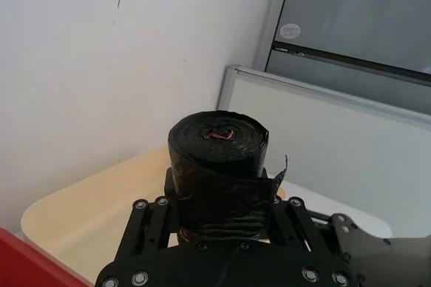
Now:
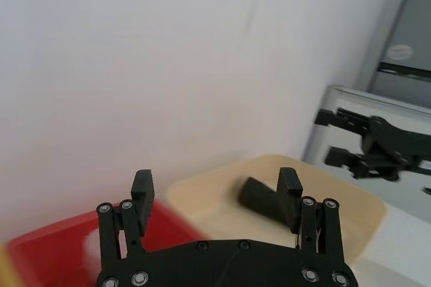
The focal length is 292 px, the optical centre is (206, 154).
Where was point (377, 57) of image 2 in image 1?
[270, 35]
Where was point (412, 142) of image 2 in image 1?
moved
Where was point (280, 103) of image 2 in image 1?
[174, 86]
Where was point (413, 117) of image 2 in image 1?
[305, 95]
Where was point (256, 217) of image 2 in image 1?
hidden
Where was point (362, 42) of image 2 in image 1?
[256, 20]
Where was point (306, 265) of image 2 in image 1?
on the gripper
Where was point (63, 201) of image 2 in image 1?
out of view
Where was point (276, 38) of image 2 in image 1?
[159, 9]
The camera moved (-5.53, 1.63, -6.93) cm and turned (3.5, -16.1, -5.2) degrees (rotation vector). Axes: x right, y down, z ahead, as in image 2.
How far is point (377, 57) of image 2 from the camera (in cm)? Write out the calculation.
Match in image 1: (270, 35)
Lens distortion: small
Corrected for the turn = (270, 35) rotated by (-3.5, 16.1, 5.2) degrees = (373, 54)
Disparity in x = 373 - 377 = -4 px, too small to triangulate
Estimated depth ≈ 92.9 cm
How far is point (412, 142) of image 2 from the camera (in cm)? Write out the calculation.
Match in image 1: it moved, so can't triangulate
Estimated depth ≈ 29.2 cm
